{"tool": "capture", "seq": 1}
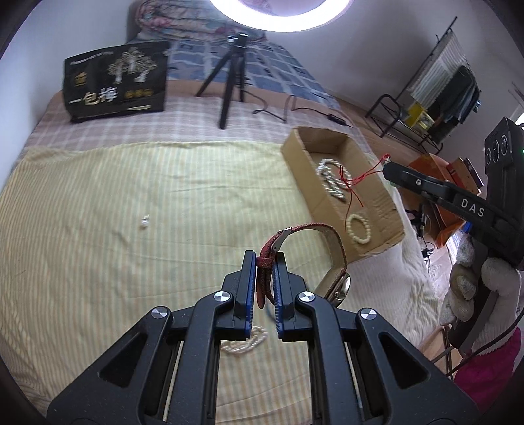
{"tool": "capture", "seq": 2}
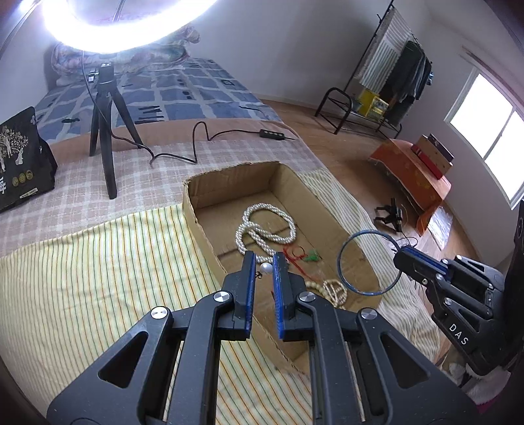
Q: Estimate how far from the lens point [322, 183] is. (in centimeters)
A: Estimated at 43.3 cm.
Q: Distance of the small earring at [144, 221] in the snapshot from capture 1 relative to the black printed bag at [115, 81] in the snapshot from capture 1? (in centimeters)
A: My estimate is 29.0 cm.
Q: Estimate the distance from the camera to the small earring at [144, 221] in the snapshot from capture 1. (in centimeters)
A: Roughly 23.2 cm.
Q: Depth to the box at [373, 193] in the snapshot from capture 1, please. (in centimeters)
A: The box at [373, 193] in the snapshot from capture 1 sits about 38.4 cm away.
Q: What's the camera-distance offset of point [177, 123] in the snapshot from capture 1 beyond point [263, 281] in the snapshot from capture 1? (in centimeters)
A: Estimated 23.2 cm.
